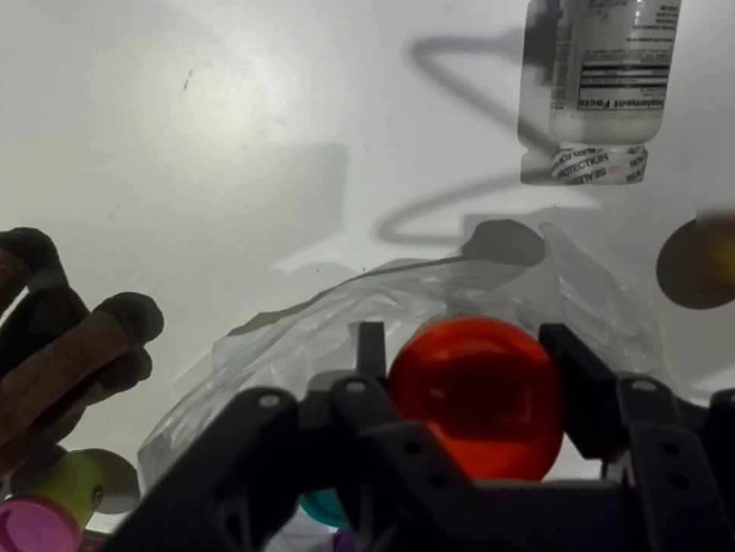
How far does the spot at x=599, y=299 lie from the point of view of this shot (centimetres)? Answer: Looks like 27.2 cm.
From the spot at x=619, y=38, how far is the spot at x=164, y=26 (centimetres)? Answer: Somewhere around 20.7 cm.
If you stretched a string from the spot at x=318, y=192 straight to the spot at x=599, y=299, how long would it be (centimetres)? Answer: Approximately 15.1 cm.
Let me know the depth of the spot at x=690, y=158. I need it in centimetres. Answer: Estimated at 28.1 cm.
